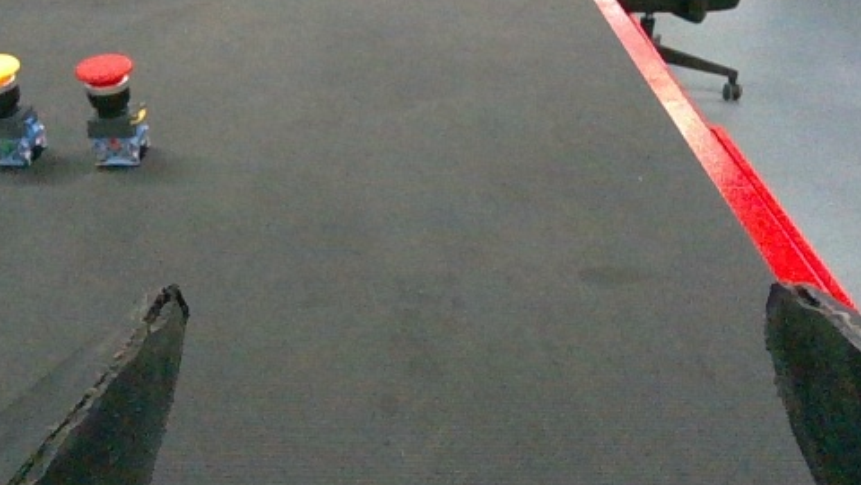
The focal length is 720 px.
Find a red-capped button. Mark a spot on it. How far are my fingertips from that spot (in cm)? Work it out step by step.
Where the fingertips would meet: at (470, 318), depth ≈ 10.1 cm
Red-capped button: at (101, 70), depth ≈ 50.0 cm
Forward = object depth - fingertip depth = 50.0 - 10.1 = 39.9 cm
Right of the fingertips ≈ -22.0 cm
Down from the fingertips ≈ -8.1 cm
Straight-line distance = √(forward² + right² + down²) = √(39.9² + (-22.0)² + (-8.1)²) = 46.3 cm
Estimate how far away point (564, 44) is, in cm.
76.8
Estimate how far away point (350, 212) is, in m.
0.491
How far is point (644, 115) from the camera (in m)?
0.628
